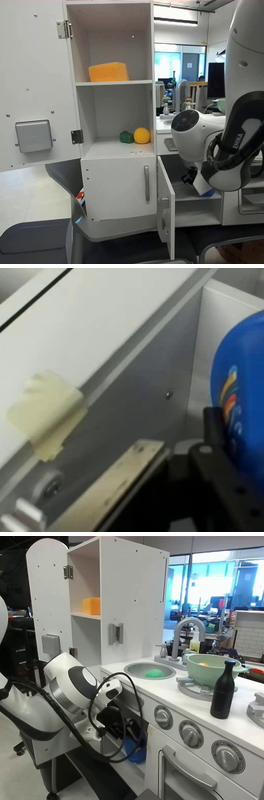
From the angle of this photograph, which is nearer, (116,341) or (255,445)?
(255,445)

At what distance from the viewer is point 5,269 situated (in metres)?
0.245

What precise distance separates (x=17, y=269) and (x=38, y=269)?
20 millimetres

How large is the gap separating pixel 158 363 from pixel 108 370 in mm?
42

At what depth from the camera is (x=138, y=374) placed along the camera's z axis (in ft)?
0.596

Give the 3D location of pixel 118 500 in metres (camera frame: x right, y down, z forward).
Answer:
(-0.003, 0.027, 0.105)

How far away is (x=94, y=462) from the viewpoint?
17.8 cm

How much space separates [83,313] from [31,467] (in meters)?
0.071

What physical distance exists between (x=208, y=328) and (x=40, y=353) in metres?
0.101

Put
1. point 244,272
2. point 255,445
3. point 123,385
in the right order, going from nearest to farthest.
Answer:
point 255,445
point 123,385
point 244,272

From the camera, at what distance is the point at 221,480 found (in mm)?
101

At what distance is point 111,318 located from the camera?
0.563 ft

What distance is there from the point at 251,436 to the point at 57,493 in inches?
3.22

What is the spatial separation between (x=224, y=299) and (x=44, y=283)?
90 mm

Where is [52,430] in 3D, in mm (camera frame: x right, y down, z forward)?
(-28, 11, 144)

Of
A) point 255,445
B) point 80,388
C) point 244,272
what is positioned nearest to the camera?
point 255,445

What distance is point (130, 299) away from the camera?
179 millimetres

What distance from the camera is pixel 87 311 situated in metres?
0.174

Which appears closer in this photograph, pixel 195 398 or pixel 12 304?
pixel 12 304

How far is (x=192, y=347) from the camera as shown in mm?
226

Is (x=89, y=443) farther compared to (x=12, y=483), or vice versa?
(x=89, y=443)

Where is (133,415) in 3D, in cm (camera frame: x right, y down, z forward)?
(0.1, 0.8, 19.6)

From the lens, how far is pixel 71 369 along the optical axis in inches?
6.09
